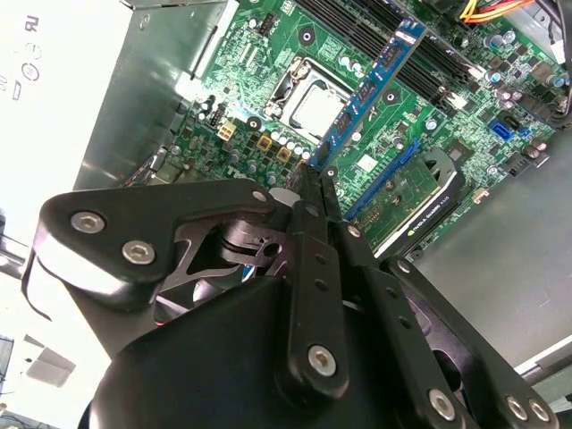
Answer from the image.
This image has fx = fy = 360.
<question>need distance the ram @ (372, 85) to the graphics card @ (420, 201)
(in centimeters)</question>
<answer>around 9.1 cm</answer>
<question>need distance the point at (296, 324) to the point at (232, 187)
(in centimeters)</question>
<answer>around 5.7 cm</answer>
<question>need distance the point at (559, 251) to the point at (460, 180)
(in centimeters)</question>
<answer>around 7.3 cm</answer>
